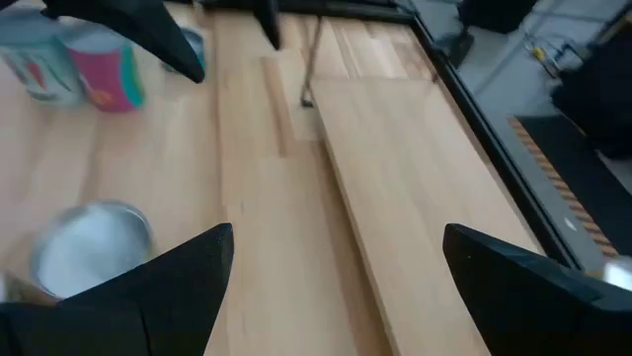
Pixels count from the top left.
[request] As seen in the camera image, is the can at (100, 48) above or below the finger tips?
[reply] above
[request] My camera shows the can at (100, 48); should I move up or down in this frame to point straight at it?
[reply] up
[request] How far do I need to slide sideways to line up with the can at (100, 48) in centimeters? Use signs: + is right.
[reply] -23.1
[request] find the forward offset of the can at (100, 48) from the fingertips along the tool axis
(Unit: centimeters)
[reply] 25.7
